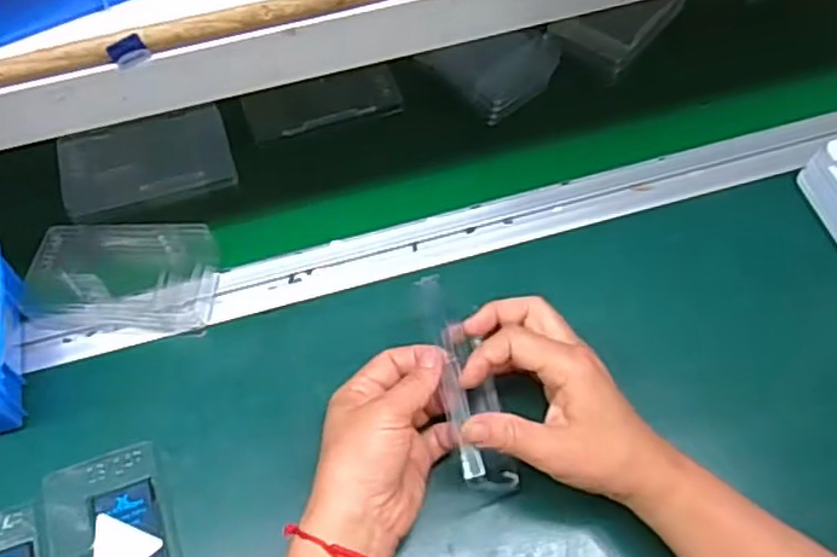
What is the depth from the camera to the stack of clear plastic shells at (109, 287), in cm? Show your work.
Opposite edges: (24, 279), (218, 279)
True size across the line of sight ≈ 14.4 cm
Size in the image = 218 − 24 = 194 px
Focal length ≈ 740 px
Depth = focal length × true size / size in the image = 740 × 14.4 / 194 = 54.9 cm
